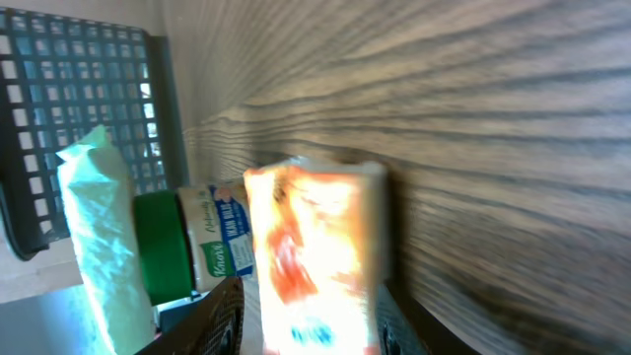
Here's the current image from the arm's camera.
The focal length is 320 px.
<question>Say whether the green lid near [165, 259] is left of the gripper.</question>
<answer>yes</answer>
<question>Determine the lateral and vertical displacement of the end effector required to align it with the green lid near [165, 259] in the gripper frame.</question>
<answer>7.8 cm left / 3.8 cm down</answer>
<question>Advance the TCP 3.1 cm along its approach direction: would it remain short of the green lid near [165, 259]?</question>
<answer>yes</answer>
